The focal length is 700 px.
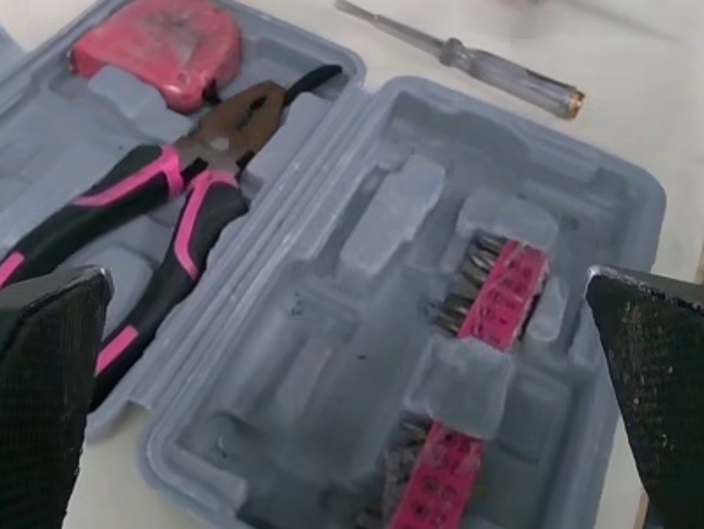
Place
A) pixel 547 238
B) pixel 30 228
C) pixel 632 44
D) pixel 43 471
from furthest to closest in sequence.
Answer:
pixel 632 44, pixel 547 238, pixel 30 228, pixel 43 471

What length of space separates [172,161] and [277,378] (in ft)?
0.29

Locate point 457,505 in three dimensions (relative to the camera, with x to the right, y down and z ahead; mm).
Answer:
(29, 67, 200)

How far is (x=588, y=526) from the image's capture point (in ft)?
0.67

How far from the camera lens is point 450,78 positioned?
33.4 cm

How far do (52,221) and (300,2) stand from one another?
18.6 centimetres

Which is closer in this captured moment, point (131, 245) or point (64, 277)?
point (64, 277)

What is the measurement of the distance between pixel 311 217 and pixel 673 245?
155 mm

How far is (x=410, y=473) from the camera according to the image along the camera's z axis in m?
0.20

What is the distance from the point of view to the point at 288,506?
7.88 inches

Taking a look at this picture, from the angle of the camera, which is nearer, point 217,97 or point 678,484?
point 678,484

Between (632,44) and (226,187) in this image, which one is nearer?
(226,187)

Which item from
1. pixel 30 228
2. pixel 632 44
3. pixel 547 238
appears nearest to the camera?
pixel 30 228

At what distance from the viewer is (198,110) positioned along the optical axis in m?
0.28

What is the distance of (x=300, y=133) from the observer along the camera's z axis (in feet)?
0.90

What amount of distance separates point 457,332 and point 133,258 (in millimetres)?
112

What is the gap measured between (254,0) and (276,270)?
17.7 centimetres

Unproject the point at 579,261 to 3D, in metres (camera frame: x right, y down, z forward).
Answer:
(0.084, -0.001, 0.270)

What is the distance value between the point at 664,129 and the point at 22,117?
0.952 feet

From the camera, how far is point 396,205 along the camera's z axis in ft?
0.85

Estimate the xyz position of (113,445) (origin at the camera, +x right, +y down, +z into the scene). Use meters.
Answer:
(-0.071, 0.054, 0.202)

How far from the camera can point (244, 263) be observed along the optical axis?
23.1 centimetres

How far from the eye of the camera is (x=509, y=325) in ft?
0.78
